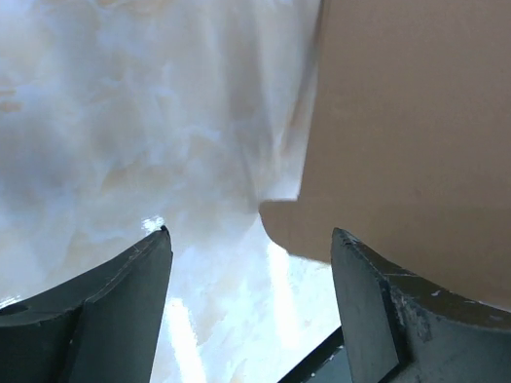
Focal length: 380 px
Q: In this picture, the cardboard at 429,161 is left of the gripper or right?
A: Right
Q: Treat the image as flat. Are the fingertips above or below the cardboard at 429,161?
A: Below
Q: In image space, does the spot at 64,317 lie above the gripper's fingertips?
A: No
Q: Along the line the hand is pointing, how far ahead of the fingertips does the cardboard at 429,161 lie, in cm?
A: 2.3 cm
